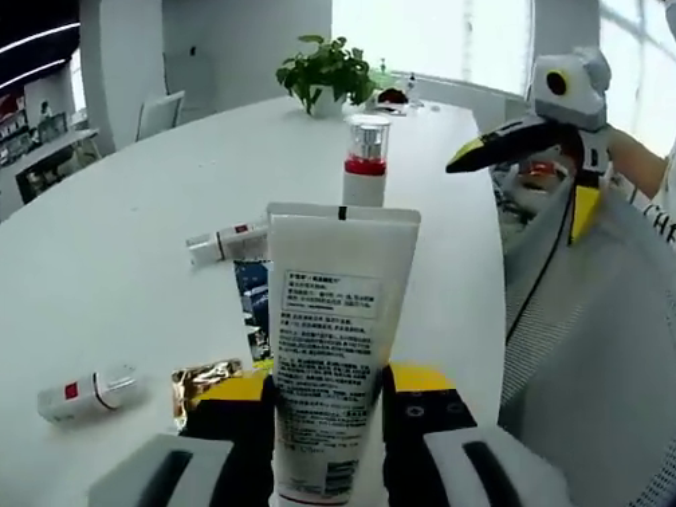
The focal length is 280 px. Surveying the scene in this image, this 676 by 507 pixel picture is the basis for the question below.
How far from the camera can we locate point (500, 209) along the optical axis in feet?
5.125

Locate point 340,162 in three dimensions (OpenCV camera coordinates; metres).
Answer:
(0.005, -0.196, 0.596)

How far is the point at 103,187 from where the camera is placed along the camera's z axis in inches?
20.28

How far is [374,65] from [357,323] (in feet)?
8.631

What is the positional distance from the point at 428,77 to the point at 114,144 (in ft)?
9.504

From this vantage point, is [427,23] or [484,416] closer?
[484,416]

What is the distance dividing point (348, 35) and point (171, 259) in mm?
2589

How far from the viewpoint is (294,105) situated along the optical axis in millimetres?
1255

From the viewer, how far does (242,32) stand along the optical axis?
2144 millimetres

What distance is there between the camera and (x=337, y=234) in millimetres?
85

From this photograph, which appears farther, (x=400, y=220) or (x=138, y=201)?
(x=138, y=201)

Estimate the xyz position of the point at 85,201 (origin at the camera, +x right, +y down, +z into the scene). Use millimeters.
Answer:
(-586, -111, 456)

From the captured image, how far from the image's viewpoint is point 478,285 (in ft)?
1.008

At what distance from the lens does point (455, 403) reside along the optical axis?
0.076 metres

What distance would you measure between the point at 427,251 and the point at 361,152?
0.567 feet

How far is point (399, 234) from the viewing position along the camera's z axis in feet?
0.281

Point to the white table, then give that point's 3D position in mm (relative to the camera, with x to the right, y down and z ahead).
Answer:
(103, 266), at (-328, 24, 299)

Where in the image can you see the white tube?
(337, 361)

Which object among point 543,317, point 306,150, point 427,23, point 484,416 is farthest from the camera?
point 427,23
